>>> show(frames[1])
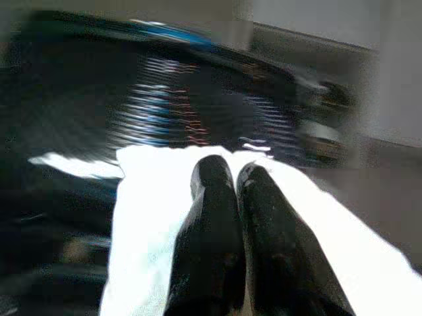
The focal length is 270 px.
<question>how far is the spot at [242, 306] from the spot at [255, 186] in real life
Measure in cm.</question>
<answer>Estimated: 3.1 centimetres.</answer>
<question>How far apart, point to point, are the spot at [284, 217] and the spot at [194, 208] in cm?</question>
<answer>Approximately 2.3 centimetres.</answer>
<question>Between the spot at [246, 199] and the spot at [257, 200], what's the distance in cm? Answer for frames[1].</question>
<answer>approx 0.5 centimetres</answer>
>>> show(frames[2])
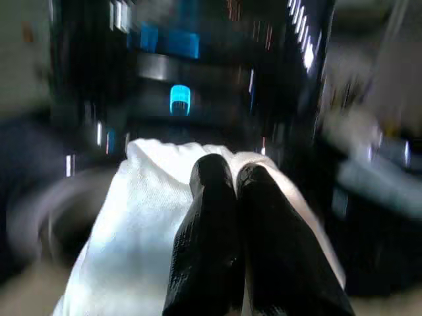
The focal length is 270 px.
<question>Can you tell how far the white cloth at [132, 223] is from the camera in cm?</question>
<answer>The camera is 10.0 centimetres from the white cloth at [132, 223].</answer>
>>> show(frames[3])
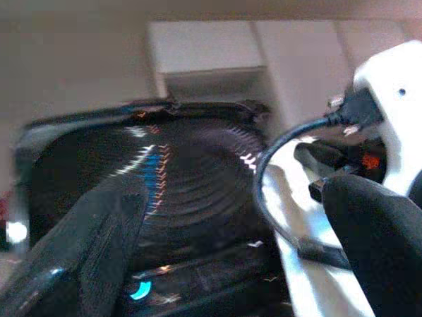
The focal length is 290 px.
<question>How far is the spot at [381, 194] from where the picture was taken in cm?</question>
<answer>Roughly 7.6 centimetres.</answer>
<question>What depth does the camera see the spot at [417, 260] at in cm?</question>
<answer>Estimated at 6.1 centimetres.</answer>
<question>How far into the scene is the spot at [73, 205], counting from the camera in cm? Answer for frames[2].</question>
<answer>Approximately 46.0 centimetres.</answer>
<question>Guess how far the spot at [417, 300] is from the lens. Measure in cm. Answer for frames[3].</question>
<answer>It's 6.2 centimetres away.</answer>
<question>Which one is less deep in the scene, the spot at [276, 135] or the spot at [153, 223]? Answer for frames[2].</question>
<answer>Closer: the spot at [153, 223]</answer>
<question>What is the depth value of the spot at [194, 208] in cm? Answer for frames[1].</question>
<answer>Close to 7.0 centimetres.</answer>
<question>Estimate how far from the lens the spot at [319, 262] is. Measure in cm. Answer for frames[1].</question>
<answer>Roughly 6.0 centimetres from the viewpoint.</answer>
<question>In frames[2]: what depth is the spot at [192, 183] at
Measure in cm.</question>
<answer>It's 8.4 centimetres away.</answer>
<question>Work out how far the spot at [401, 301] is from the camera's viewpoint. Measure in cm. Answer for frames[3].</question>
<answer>Depth: 6.6 centimetres.</answer>
